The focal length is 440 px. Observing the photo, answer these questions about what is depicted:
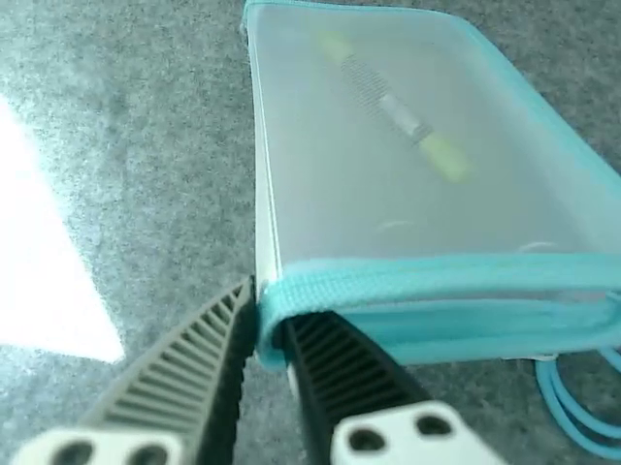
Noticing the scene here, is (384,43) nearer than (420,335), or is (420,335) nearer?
(420,335)

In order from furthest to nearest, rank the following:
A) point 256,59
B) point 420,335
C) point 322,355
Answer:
point 256,59, point 420,335, point 322,355

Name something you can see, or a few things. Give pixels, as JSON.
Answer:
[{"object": "translucent pouch", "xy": [388, 194]}, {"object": "yellow-tipped pen", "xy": [393, 110]}, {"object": "blue cord", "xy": [572, 408]}]

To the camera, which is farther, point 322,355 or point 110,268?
point 110,268

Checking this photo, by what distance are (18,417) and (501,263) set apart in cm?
22.1

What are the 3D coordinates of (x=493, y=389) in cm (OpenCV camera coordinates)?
(8.4, 7.1, 20.2)

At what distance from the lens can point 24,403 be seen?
0.206 meters

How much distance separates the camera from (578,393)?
0.661ft

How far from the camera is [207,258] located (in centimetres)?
21.9

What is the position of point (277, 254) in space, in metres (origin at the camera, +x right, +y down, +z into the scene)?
(-0.010, 0.006, 0.135)

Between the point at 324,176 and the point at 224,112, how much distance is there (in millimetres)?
102

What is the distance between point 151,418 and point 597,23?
301mm

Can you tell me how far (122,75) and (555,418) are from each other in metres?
0.279

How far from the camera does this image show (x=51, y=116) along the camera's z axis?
0.240 m

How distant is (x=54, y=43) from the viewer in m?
0.253

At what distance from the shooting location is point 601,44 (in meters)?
0.247

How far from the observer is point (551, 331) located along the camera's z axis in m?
0.141

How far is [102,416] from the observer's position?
0.259 feet
